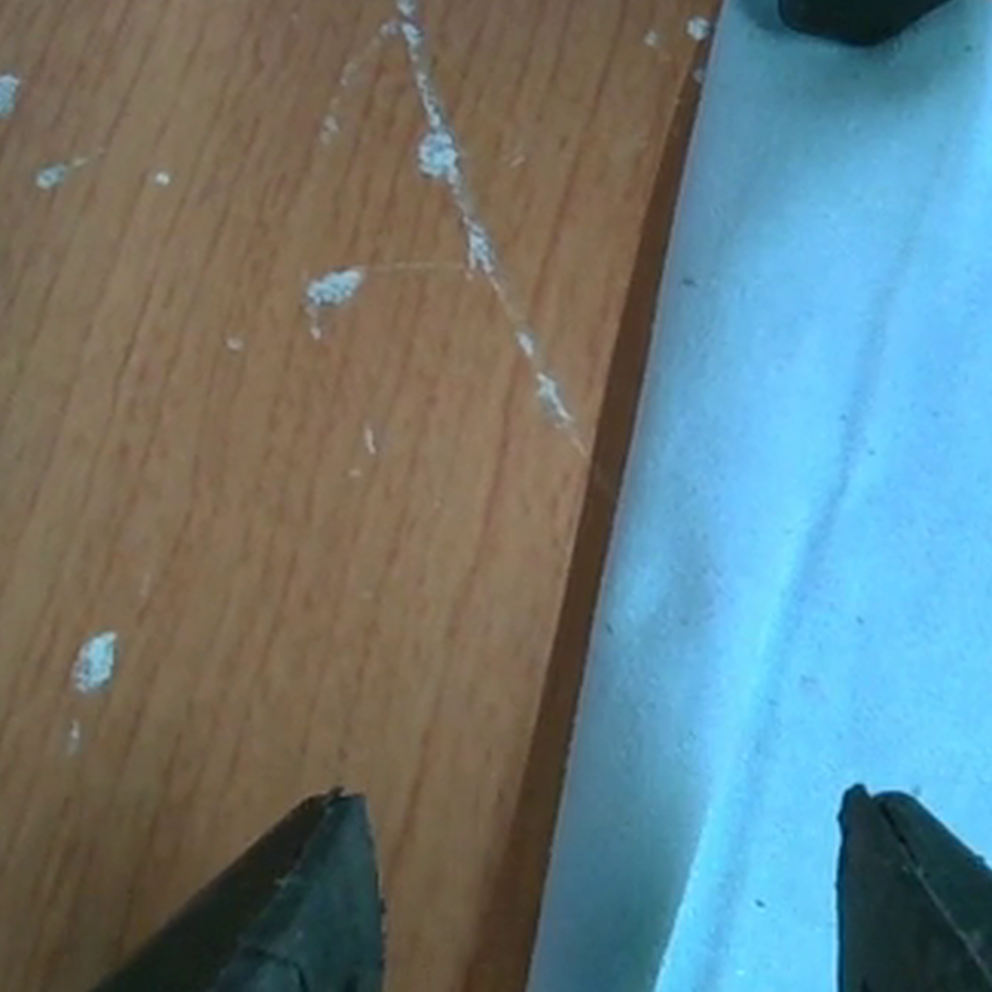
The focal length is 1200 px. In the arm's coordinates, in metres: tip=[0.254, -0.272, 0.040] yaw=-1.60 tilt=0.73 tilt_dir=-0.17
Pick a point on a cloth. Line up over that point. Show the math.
Cloth: pixel (883, 575)
Spot straight below the gripper: (571, 852)
Error right in the image: about 0.036 m
Error up in the image: about 0.030 m
Image right, in the arm's axes = (cos(yaw), sin(yaw)) = (cos(-1.60), sin(-1.60)) = (-0.029, -1.000)
Image up, in the arm's axes = (-sin(yaw), cos(yaw)) = (1.000, -0.029)
Move = error right * image right + error up * image up = 0.036 * (-0.029, -1.000) + 0.030 * (1.000, -0.029) = (0.029, -0.037) m
Target = tip + move = (0.254, -0.272) + (0.029, -0.037) = (0.283, -0.309) m
Distance to move = sqrt(0.029^2 + (-0.037)^2) = 0.047 m
Lined up before moving (within 0.02 m)? 0.047 >= 0.02, so no
